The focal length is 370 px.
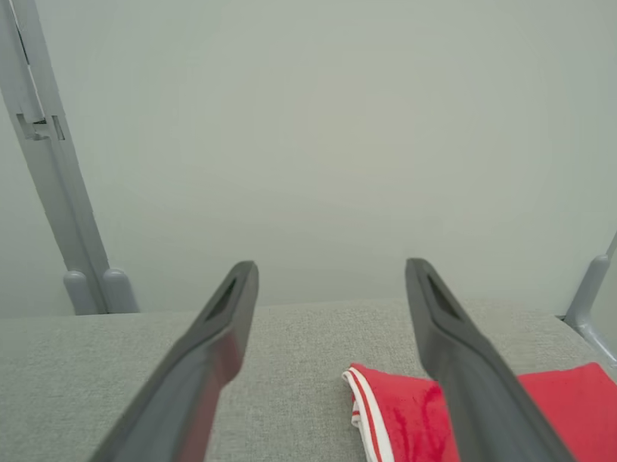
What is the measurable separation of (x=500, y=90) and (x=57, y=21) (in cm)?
62.4

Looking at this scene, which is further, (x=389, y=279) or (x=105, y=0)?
(x=389, y=279)

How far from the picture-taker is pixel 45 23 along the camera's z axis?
47.9 centimetres

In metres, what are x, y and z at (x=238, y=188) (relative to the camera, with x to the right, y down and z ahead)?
(-0.111, -0.068, 0.604)

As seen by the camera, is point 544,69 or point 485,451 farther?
point 544,69

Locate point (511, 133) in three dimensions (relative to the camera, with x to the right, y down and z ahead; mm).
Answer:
(330, -159, 598)

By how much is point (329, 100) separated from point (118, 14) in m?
0.296

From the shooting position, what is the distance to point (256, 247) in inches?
25.92

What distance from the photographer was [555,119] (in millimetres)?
594

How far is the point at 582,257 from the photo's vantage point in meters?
0.730

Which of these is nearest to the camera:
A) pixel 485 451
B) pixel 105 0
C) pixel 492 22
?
pixel 485 451

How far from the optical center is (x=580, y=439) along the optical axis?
22.7 centimetres

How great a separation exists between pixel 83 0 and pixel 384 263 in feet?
1.958

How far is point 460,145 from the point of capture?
60.1 centimetres

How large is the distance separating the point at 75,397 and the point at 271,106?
0.428 meters

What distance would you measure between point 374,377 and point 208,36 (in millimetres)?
469

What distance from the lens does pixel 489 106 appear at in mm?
575

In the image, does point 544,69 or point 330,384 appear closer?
point 330,384

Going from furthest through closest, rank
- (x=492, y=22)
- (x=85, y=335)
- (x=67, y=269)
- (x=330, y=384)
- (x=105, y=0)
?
(x=67, y=269) → (x=492, y=22) → (x=105, y=0) → (x=85, y=335) → (x=330, y=384)

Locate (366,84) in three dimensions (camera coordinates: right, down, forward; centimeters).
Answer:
(8.5, -21.4, 54.5)

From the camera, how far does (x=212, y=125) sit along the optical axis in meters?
0.556

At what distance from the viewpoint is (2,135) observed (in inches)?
21.21

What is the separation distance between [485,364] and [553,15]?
64.4 cm
